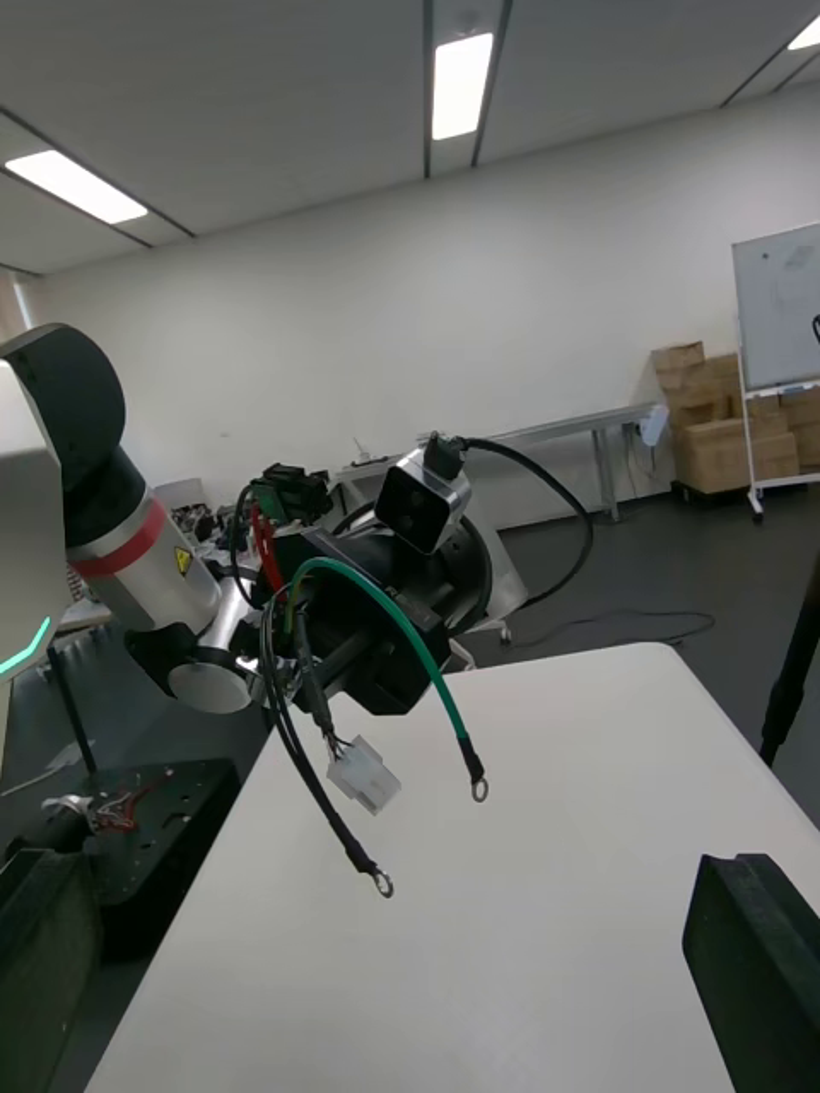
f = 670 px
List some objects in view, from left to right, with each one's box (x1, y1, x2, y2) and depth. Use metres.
- long grey table: [333, 403, 656, 523]; 4.738 m
- cardboard box: [651, 342, 706, 393]; 4.549 m
- cardboard box: [675, 418, 800, 494]; 4.448 m
- cardboard box: [706, 354, 740, 386]; 4.479 m
- whiteboard: [733, 224, 820, 389]; 4.022 m
- cardboard box: [750, 410, 789, 441]; 4.357 m

